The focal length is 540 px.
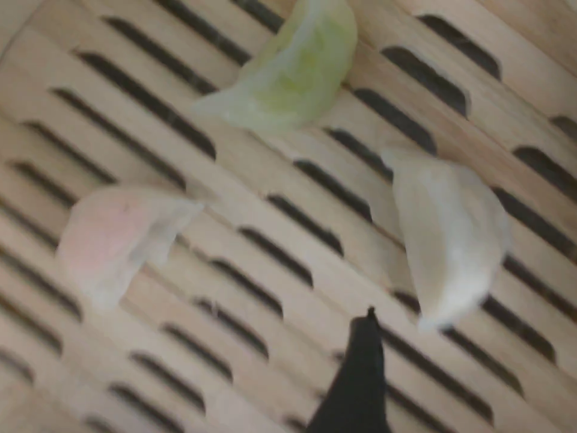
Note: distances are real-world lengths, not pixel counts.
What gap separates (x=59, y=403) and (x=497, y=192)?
0.154 meters

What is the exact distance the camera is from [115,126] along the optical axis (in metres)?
0.175

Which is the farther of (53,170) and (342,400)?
(53,170)

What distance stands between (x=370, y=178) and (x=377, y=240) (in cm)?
1.9

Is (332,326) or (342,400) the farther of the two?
(332,326)

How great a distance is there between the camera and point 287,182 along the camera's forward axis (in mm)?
171

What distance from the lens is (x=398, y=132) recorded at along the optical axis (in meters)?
0.167

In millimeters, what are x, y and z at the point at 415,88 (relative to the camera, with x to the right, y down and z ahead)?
(39, -39, 166)

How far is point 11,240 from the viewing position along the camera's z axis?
175 mm

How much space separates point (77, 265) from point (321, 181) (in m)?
0.080

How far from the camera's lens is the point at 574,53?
156 mm

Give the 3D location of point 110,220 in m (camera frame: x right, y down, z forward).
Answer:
(-0.055, 0.001, 0.171)

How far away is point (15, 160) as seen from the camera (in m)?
0.174

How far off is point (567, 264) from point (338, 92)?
0.087 meters

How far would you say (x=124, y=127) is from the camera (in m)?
0.174

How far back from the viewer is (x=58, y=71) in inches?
6.70

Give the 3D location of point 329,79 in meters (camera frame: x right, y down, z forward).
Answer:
(0.012, -0.040, 0.158)

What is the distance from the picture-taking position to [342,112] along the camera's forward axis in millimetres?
167

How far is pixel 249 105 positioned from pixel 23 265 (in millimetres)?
88

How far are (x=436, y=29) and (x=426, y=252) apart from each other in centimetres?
6.8
